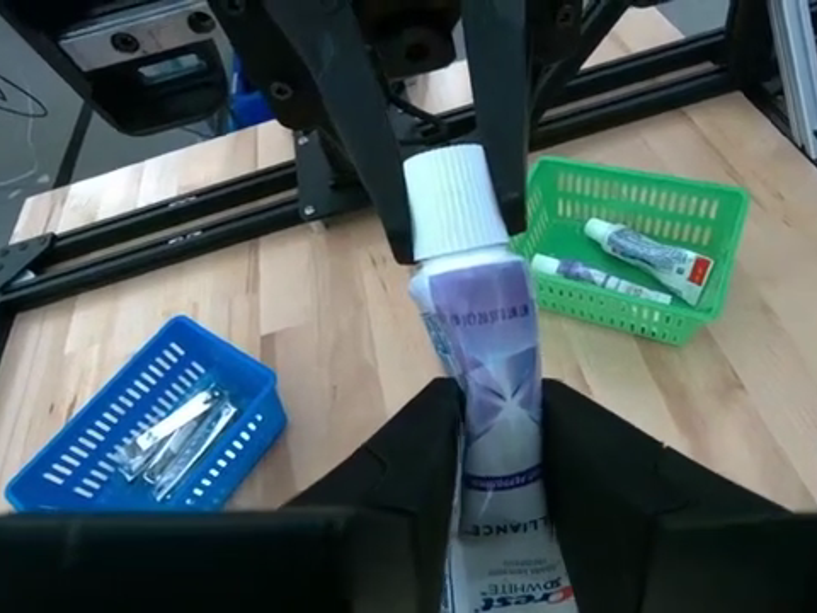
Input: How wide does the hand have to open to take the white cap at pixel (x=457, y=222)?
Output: Approx. 0.6 inches
